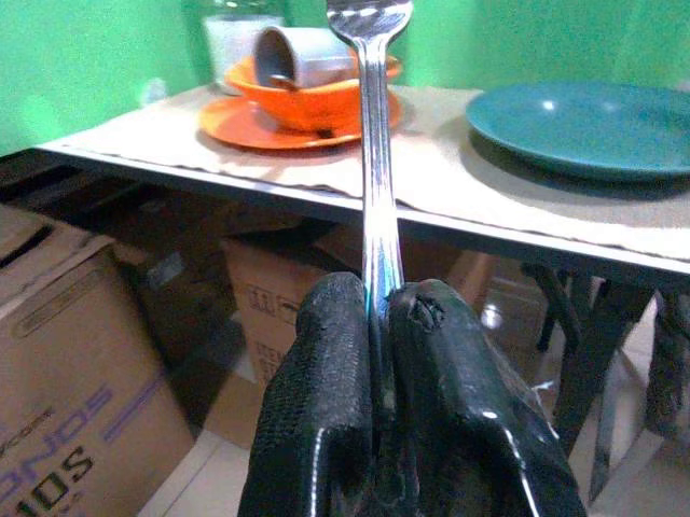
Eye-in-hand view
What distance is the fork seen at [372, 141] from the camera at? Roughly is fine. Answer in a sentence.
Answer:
The fork seen at [372, 141] is at a depth of 0.12m.
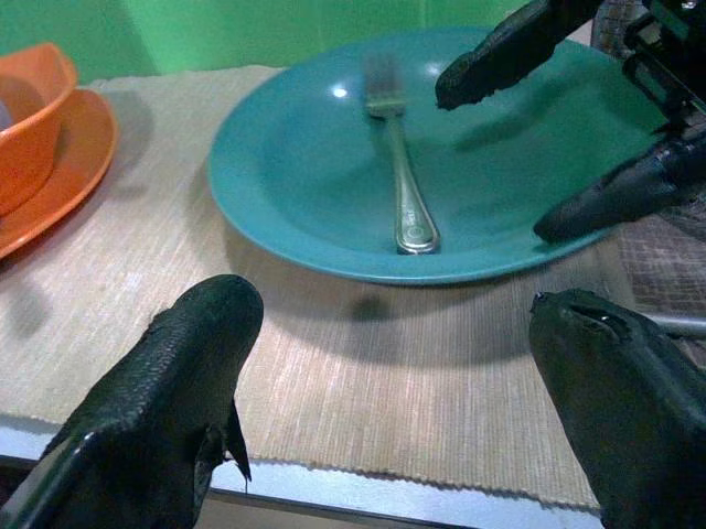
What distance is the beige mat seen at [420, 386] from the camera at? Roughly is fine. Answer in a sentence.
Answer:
The beige mat seen at [420, 386] is at a depth of 0.17m.
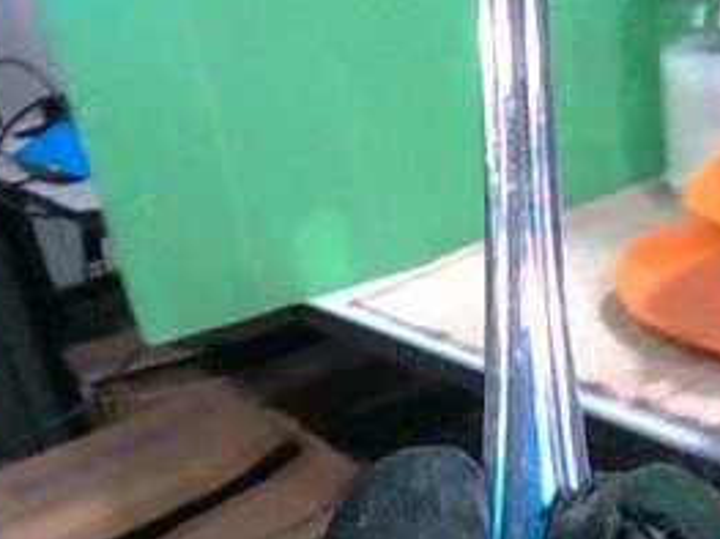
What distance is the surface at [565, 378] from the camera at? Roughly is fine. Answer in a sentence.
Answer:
The surface at [565, 378] is at a depth of 0.10m.
